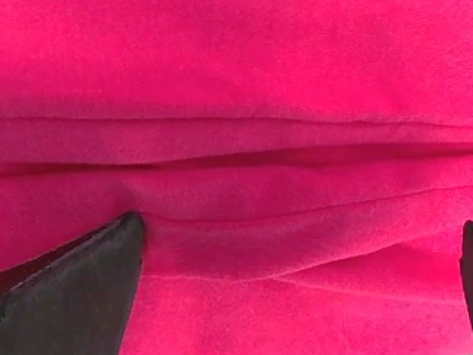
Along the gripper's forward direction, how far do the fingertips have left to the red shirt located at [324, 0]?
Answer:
approx. 4.5 centimetres
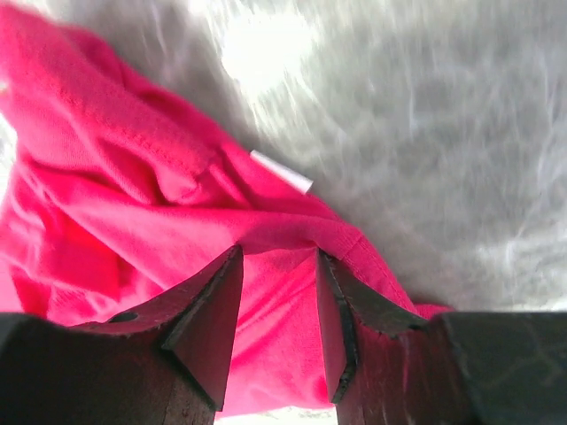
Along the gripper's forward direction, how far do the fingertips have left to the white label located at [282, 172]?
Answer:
approx. 1.6 centimetres
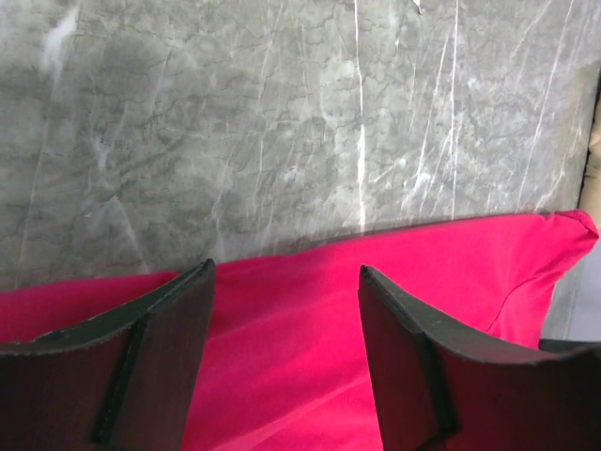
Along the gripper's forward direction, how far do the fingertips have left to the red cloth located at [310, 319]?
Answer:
approx. 0.6 centimetres
